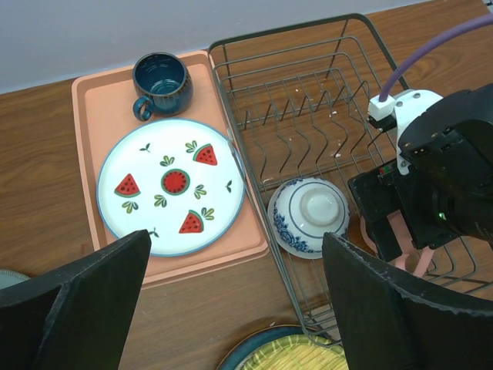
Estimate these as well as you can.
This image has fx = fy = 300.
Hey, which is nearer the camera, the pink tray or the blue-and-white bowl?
the blue-and-white bowl
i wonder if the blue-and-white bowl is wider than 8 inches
nope
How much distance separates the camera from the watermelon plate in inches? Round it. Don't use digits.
seventeen inches
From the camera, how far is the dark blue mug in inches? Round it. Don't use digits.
eighteen inches
